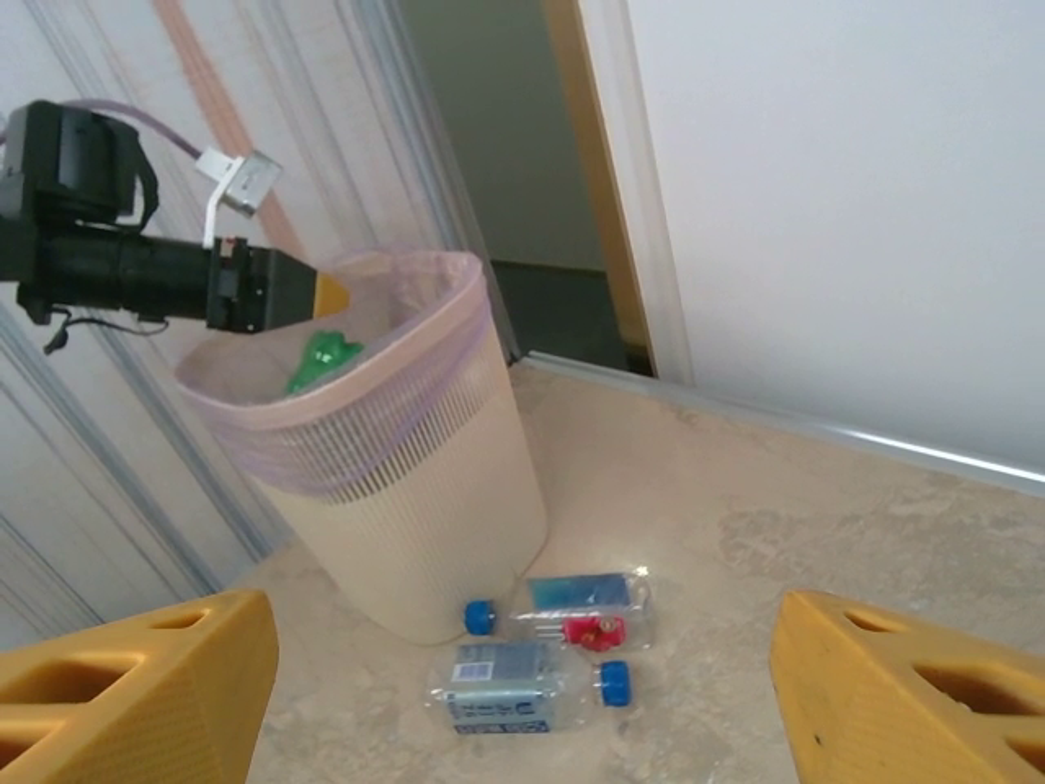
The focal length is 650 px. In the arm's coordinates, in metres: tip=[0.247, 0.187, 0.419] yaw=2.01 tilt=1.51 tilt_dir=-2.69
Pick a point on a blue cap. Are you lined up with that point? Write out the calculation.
Blue cap: pixel (614, 678)
Where the gripper would land if lowered straight down: below the picture
Offset right in the picture ≈ -0.032 m
Offset up in the picture ≈ 0.244 m
Picture right, in the arm's axes = (cos(yaw), sin(yaw)) = (cos(2.01), sin(2.01)) = (-0.425, 0.905)
Picture up, in the arm's axes = (-sin(yaw), cos(yaw)) = (-0.905, -0.425)
Move = offset right · picture right + offset up · picture up = -0.032 · (-0.425, 0.905) + 0.244 · (-0.905, -0.425) = (-0.207, -0.133) m
New position = tip + move = (0.247, 0.187) + (-0.207, -0.133) = (0.040, 0.054) m
Length of the move = √((-0.207)² + (-0.133)²) = 0.246 m
Lined up (within 0.02 m)? 0.246 ≥ 0.02, so no
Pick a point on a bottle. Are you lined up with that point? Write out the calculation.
Bottle: pixel (487, 686)
Where the gripper would land if lowered straight down: below the picture
Offset right in the picture ≈ -0.129 m
Offset up in the picture ≈ 0.245 m
Picture right, in the arm's axes = (cos(yaw), sin(yaw)) = (cos(2.01), sin(2.01)) = (-0.425, 0.905)
Picture up, in the arm's axes = (-sin(yaw), cos(yaw)) = (-0.905, -0.425)
Move = offset right · picture right + offset up · picture up = -0.129 · (-0.425, 0.905) + 0.245 · (-0.905, -0.425) = (-0.167, -0.221) m
New position = tip + move = (0.247, 0.187) + (-0.167, -0.221) = (0.080, -0.034) m
Length of the move = √((-0.167)² + (-0.221)²) = 0.277 m
Lined up (within 0.02 m)? 0.277 ≥ 0.02, so no
